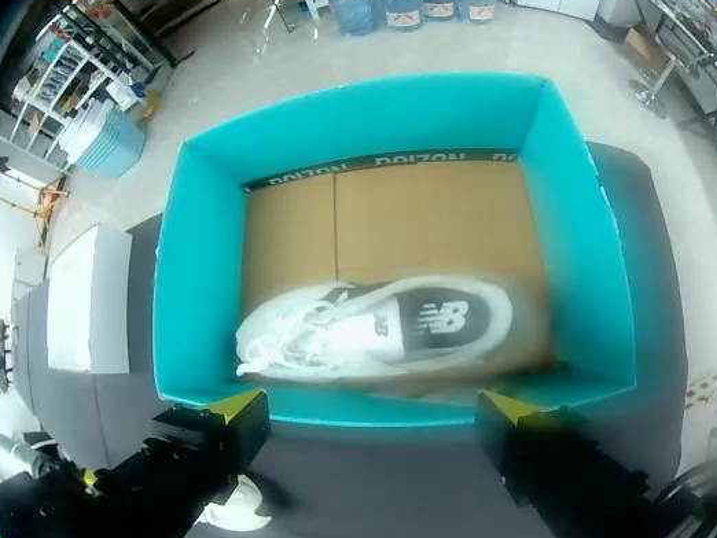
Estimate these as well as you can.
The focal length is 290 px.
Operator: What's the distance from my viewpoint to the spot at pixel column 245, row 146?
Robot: 30.6 cm
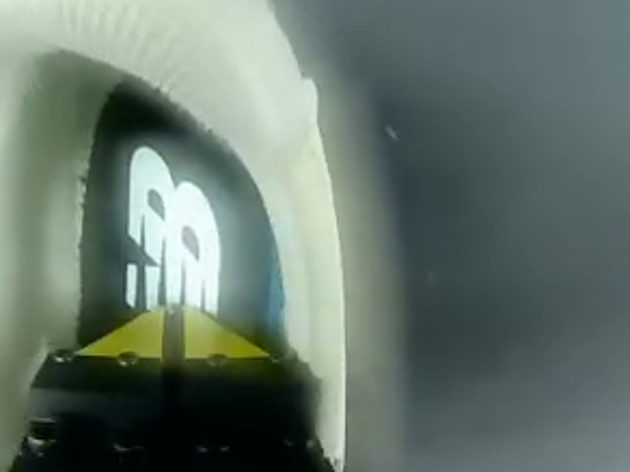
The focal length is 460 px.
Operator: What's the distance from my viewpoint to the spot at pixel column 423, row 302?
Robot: 17.3 cm
